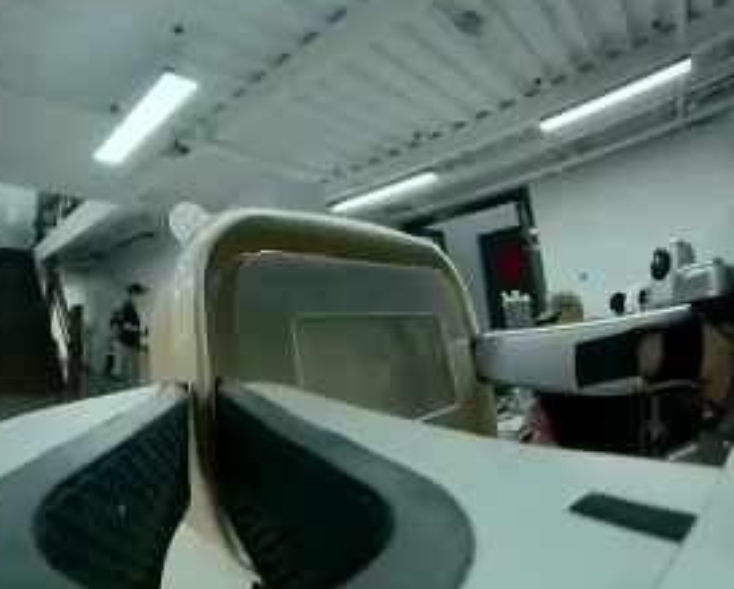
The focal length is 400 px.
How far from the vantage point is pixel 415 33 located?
7.493 ft

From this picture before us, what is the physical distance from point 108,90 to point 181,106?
570mm

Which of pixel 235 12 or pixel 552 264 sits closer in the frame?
pixel 235 12

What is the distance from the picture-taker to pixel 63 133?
2.458 m

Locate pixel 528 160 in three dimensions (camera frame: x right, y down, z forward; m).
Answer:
(1.910, -1.425, 4.760)

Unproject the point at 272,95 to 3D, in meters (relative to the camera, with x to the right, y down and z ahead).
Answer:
(-0.521, -1.230, 2.309)

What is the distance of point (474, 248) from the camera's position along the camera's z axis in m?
6.822

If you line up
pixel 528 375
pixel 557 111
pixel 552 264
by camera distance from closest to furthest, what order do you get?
pixel 528 375, pixel 557 111, pixel 552 264

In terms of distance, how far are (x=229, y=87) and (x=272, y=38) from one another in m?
0.558

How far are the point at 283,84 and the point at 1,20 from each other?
1.736 meters

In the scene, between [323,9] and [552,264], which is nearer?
[323,9]

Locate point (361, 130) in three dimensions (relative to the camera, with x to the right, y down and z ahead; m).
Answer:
(0.014, -1.418, 3.506)

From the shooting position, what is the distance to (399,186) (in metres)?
3.832

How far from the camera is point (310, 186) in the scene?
4.489 meters

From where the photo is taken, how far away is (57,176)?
2.934 m

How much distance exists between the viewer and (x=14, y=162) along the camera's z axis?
2576 millimetres

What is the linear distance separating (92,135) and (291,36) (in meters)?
1.947

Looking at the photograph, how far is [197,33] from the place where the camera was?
1.806 meters

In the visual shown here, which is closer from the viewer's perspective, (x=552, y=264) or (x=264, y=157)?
(x=264, y=157)

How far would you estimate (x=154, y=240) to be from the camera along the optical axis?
4269mm

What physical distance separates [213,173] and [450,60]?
7.731 ft

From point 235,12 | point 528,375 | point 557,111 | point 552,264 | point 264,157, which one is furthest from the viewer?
point 552,264

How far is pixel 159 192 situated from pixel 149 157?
712mm
